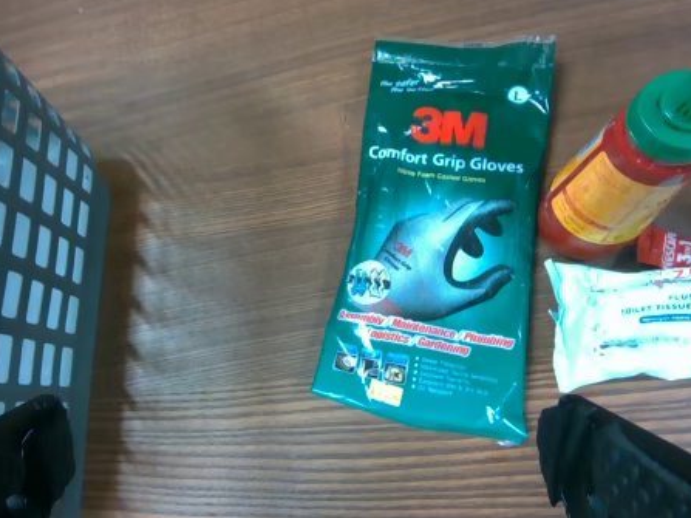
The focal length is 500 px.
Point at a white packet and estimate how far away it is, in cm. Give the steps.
Position in the image: (671, 322)
Edge pixels: (664, 269), (672, 380)
Size in the image = √((672 − 664)² + (380 − 269)²) = 111 px
Real size ≈ 6.7 cm
Distance = focal length × real size ÷ size in the image = 500 × 6.7 ÷ 111 = 30.2 cm
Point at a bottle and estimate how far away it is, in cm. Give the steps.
Position in the image: (616, 186)
Edge pixels: (615, 118), (682, 186)
Size in the image = √((682 − 615)² + (186 − 118)²) = 95 px
Real size ≈ 4.7 cm
Distance = focal length × real size ÷ size in the image = 500 × 4.7 ÷ 95 = 24.7 cm
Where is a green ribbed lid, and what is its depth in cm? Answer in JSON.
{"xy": [685, 112], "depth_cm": 21.0}
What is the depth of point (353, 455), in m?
0.339
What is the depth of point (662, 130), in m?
0.217
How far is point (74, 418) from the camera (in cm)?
35.6
